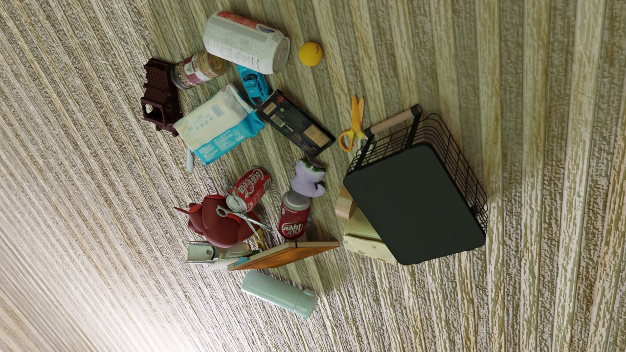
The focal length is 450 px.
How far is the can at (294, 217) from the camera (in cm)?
100.6
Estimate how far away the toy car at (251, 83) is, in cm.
85.5
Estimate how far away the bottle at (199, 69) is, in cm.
87.5
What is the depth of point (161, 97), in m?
0.938
